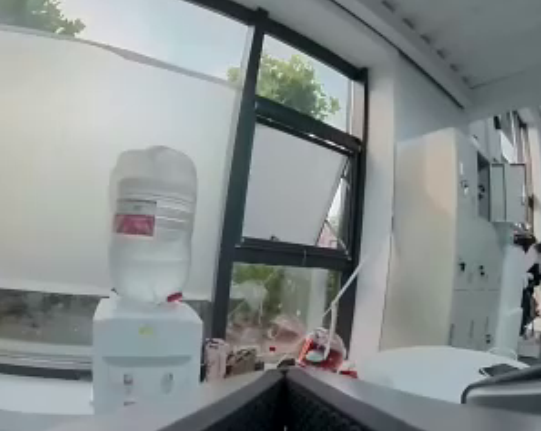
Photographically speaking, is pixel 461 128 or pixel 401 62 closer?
pixel 401 62

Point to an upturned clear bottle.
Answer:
(152, 220)

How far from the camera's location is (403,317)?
1404 mm

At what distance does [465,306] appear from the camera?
4.091 ft

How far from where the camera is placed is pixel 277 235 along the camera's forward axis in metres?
1.628

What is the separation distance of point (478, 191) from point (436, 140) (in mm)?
406

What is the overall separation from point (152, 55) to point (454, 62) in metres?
2.459

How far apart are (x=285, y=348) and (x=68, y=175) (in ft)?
5.211

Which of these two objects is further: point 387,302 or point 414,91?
point 414,91

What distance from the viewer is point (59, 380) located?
0.900 meters

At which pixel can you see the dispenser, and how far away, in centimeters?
(148, 357), 64.3 centimeters

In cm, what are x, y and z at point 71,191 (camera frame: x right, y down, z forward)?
(-88.3, -11.9, 108.9)

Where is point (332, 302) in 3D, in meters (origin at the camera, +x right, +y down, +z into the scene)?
(0.441, 0.623, 1.864)

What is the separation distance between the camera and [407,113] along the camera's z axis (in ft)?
5.912

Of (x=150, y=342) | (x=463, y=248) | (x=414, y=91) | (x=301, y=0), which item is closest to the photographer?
(x=150, y=342)

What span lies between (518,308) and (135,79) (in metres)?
3.066

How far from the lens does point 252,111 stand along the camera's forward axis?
58.48 inches

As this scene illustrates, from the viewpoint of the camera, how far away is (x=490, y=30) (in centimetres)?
157.8

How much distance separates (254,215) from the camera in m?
1.547
